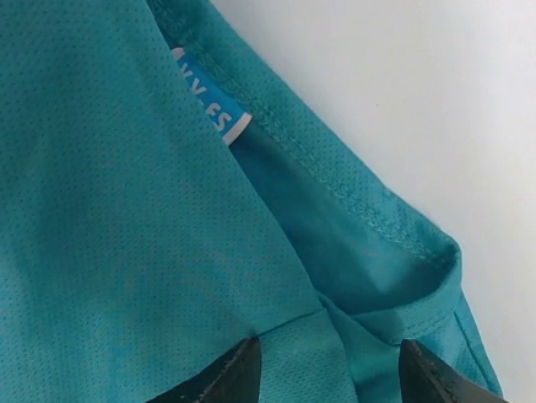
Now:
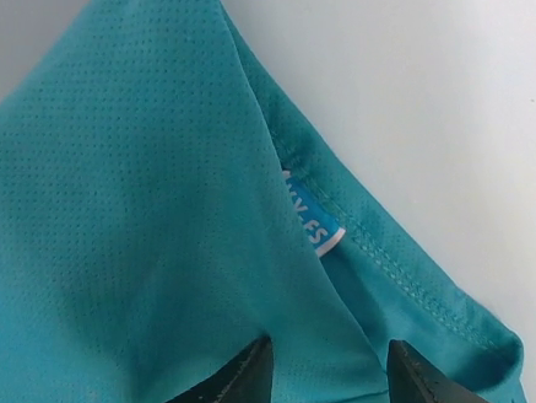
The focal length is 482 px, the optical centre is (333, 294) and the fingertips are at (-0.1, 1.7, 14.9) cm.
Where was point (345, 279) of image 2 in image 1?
[255, 172]
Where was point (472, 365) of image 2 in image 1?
[410, 276]
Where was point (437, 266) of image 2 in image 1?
[360, 161]
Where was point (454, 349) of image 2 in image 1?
[389, 259]
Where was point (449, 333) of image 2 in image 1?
[381, 240]
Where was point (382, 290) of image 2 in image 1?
[300, 188]
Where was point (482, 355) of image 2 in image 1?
[420, 266]
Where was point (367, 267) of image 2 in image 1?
[280, 159]
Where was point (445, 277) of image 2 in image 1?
[370, 173]
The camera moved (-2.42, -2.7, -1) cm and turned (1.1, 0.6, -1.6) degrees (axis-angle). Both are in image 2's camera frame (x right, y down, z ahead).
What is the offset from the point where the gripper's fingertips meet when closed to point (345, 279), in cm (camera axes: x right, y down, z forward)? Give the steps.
Match in image 1: (255, 172)
Lens distortion: small
With the camera's turn undone = (255, 172) rotated by (-1.1, -0.6, 1.6) degrees = (253, 179)
Parallax in y = 179 - 279 = -100 px
Pixels from centre = 179 - 294 = -115 px
Depth = (focal length * move down - pixels from centre * move ahead) / parallax = (482 * (-2.7) - (-115) * (-1)) / (-100) = (-1301.4 - 115) / (-100) = -1416.4 / (-100) = 14.2 cm
Right of the camera = (x - centre x) * depth / focal length = (345 - 333) * 14.2 / 482 = 0.4 cm
Down from the camera = (y - centre y) * depth / focal length = (279 - 294) * 14.2 / 482 = -0.4 cm
From the fingertips = (right, down, depth) - fingertips = (0.4, -0.4, 14.2) - (-0.1, 1.7, 14.9) = (0.5, -2.1, -0.7) cm
Between the fingers? no
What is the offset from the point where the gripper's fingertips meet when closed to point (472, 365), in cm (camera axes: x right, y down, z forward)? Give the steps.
Match in image 1: (410, 276)
Lens distortion: small
With the camera's turn undone = (410, 276) rotated by (-1.1, -0.6, 1.6) degrees = (405, 287)
Parallax in y = 287 - 365 = -78 px
Pixels from centre = 287 - 294 = -7 px
Depth = (focal length * move down - pixels from centre * move ahead) / parallax = (482 * (-2.7) - (-7) * (-1)) / (-78) = (-1301.4 - 7) / (-78) = -1308.4 / (-78) = 16.8 cm
Right of the camera = (x - centre x) * depth / focal length = (472 - 333) * 16.8 / 482 = 4.8 cm
Down from the camera = (y - centre y) * depth / focal length = (365 - 294) * 16.8 / 482 = 2.5 cm
From the fingertips = (right, down, depth) - fingertips = (4.8, 2.5, 16.8) - (-0.1, 1.7, 14.9) = (4.9, 0.8, 1.9) cm
Between the fingers? no
